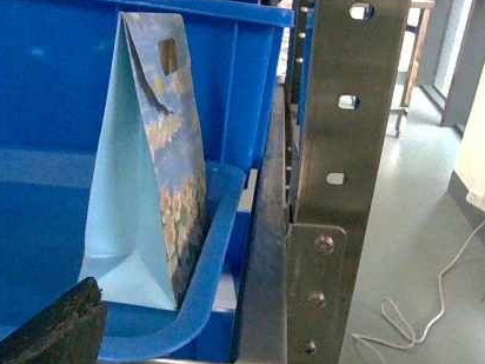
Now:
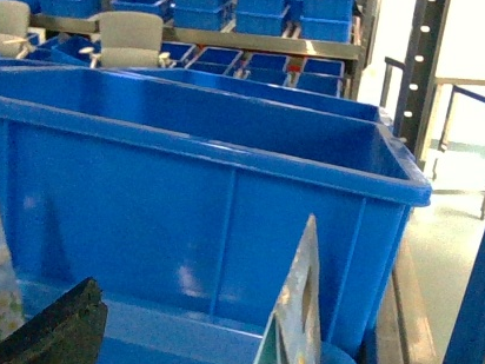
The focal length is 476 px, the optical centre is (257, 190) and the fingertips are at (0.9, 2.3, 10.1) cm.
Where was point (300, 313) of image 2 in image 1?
[158, 52]
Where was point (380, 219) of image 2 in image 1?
[254, 47]
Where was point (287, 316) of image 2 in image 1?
[138, 32]
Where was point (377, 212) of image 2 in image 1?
[250, 40]
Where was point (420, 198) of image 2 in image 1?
[284, 18]
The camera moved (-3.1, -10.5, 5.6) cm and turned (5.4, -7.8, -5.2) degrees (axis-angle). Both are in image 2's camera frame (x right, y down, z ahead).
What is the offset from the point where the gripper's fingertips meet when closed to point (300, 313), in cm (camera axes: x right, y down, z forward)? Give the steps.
Same point in image 1: (158, 52)
Lens distortion: small
With the camera's turn undone = (158, 52) rotated by (-5.4, 7.8, 5.2) degrees = (236, 96)
Shift in y = 96 - 313 = -217 px
Pixels from centre = 96 - 190 = -94 px
Depth = (focal length · move down - pixels from centre · move ahead) / shift = (476 · (-10.5) - (-94) · 5.6) / (-217) = (-4998 - (-526.4)) / (-217) = -4471.6 / (-217) = 20.6 cm
Right of the camera = (x - centre x) · depth / focal length = (300 - 257) · 20.6 / 476 = 1.9 cm
Down from the camera = (y - centre y) · depth / focal length = (313 - 190) · 20.6 / 476 = 5.3 cm
From the fingertips = (right, down, depth) - fingertips = (1.9, 5.3, 20.6) - (0.9, 2.3, 10.1) = (1.0, 3.0, 10.5) cm
Between the fingers? no
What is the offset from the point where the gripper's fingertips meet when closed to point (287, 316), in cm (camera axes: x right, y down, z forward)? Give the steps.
Same point in image 1: (138, 32)
Lens distortion: small
With the camera's turn undone = (138, 32) rotated by (-5.4, 7.8, 5.2) degrees = (219, 77)
Shift in y = 77 - 316 = -239 px
Pixels from centre = 77 - 190 = -113 px
Depth = (focal length · move down - pixels from centre · move ahead) / shift = (476 · (-10.5) - (-113) · 5.6) / (-239) = (-4998 - (-632.8)) / (-239) = -4365.2 / (-239) = 18.3 cm
Right of the camera = (x - centre x) · depth / focal length = (287 - 257) · 18.3 / 476 = 1.2 cm
Down from the camera = (y - centre y) · depth / focal length = (316 - 190) · 18.3 / 476 = 4.8 cm
From the fingertips = (right, down, depth) - fingertips = (1.2, 4.8, 18.3) - (0.9, 2.3, 10.1) = (0.3, 2.5, 8.2) cm
Between the fingers? no
